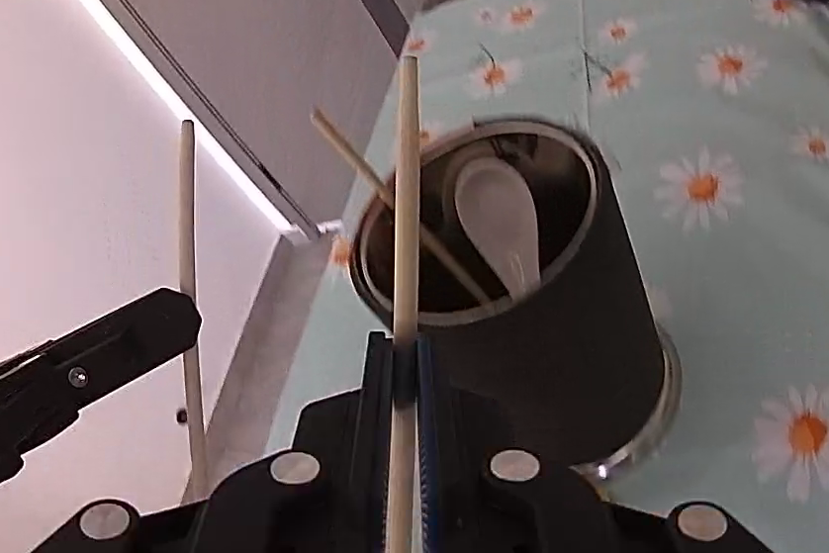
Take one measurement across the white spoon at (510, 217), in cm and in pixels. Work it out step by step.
Actual span ≈ 3.5 cm
Edges: (472, 243), (533, 203)
Apparent span = √((533 − 472)² + (243 − 203)²) = 73 px
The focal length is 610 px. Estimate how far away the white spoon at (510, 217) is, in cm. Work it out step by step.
Distance = focal length × actual span ÷ apparent span = 610 × 3.5 ÷ 73 = 29.2 cm
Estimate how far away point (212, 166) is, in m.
1.819
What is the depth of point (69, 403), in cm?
13.1
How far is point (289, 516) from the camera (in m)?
0.069
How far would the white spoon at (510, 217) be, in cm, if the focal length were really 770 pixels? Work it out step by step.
Distance = focal length × actual span ÷ apparent span = 770 × 3.5 ÷ 73 = 36.9 cm
